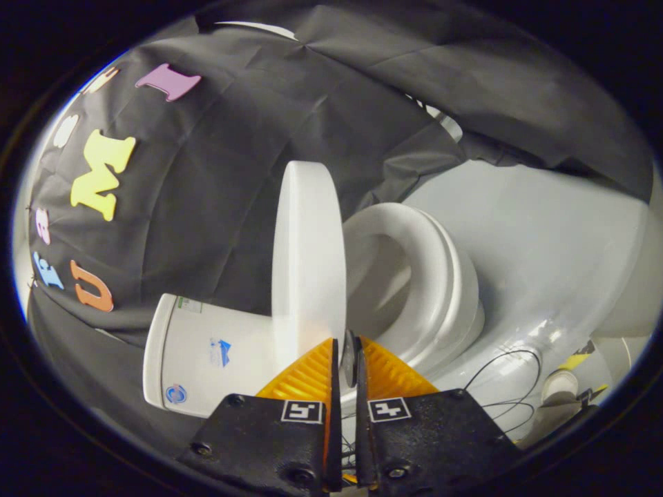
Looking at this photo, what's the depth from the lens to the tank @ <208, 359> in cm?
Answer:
Around 37.8 cm.
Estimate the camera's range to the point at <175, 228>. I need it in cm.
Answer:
Around 74.8 cm.
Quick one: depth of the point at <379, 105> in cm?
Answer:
Around 64.2 cm.
